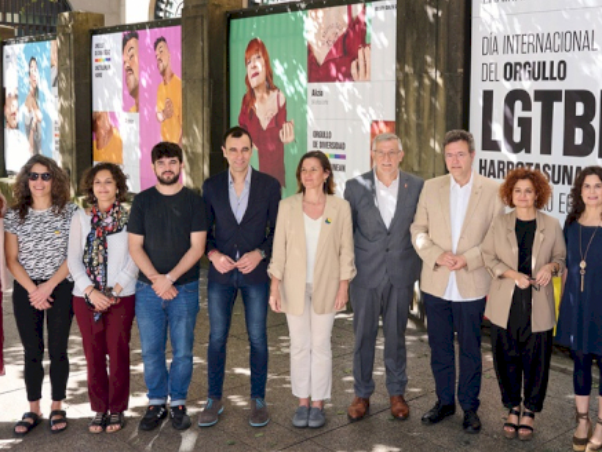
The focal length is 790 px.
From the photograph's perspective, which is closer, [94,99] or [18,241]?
[18,241]

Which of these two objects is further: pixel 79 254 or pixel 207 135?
pixel 207 135

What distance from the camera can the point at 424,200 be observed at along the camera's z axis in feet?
18.2

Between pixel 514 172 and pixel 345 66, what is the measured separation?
13.7ft

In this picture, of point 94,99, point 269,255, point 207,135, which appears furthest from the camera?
point 94,99

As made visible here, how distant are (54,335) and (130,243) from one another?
871mm

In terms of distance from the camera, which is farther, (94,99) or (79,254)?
(94,99)

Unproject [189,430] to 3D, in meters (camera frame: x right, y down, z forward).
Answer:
(-0.77, 1.43, 5.80)

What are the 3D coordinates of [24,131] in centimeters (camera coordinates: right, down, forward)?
(-550, -192, 1649)

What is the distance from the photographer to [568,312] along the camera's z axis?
5.06 m

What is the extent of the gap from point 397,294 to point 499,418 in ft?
3.89

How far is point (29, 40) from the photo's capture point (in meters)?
15.8

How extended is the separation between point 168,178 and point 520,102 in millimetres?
3330

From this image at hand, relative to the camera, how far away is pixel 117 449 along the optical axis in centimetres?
551

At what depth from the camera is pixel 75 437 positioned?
5.75 m

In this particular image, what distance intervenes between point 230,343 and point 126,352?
217cm

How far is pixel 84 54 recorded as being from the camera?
45.4ft

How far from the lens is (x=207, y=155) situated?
35.1 ft

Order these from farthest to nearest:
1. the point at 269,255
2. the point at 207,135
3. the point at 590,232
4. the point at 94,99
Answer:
the point at 94,99 > the point at 207,135 > the point at 269,255 > the point at 590,232

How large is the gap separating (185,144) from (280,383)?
5344 millimetres

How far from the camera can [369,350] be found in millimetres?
5914

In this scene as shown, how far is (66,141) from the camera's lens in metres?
14.4

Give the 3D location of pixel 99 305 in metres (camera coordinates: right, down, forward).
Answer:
(-1.35, 0.53, 5.60)
